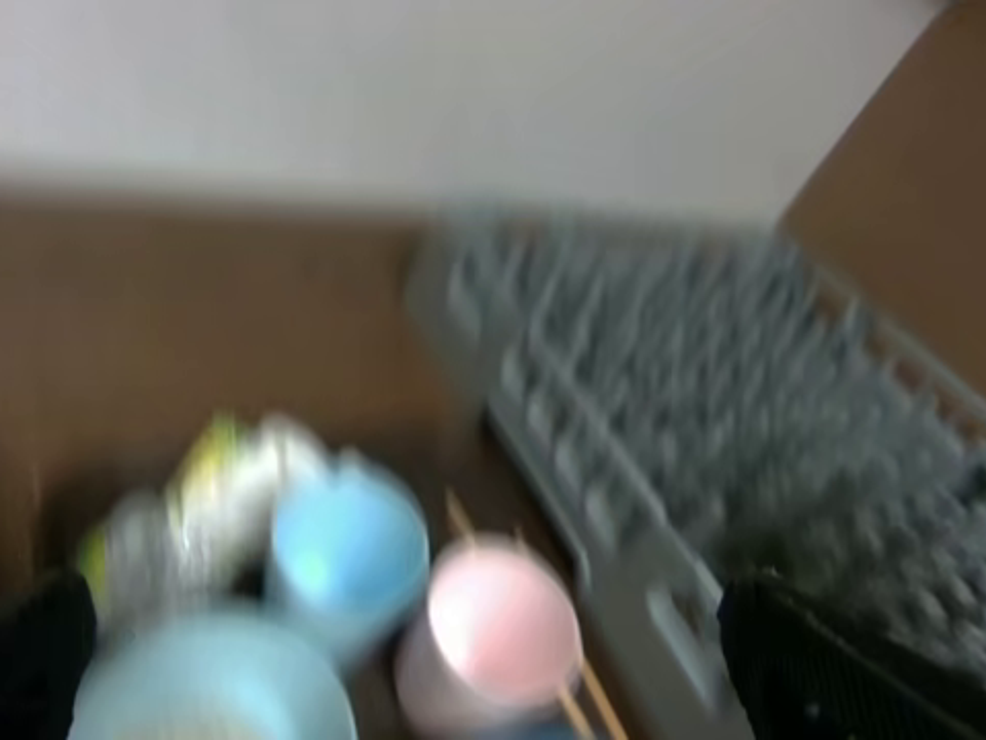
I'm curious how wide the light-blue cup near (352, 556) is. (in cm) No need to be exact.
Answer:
9 cm
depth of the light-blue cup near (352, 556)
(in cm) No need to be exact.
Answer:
35 cm
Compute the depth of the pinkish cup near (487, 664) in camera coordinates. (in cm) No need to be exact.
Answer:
32 cm
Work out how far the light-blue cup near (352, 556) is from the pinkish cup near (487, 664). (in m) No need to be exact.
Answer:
0.09 m
